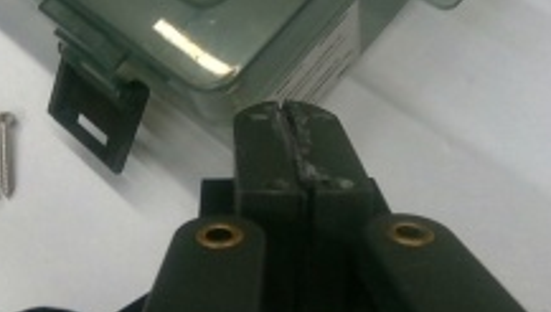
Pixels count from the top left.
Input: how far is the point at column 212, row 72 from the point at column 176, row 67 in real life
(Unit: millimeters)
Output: 7 mm
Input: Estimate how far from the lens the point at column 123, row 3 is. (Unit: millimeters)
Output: 109 mm
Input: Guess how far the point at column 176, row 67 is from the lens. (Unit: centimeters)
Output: 10.2 cm
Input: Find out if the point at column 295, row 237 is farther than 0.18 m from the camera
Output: No
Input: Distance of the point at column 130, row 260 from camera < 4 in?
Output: No
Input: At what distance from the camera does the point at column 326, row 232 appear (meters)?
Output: 0.080 m
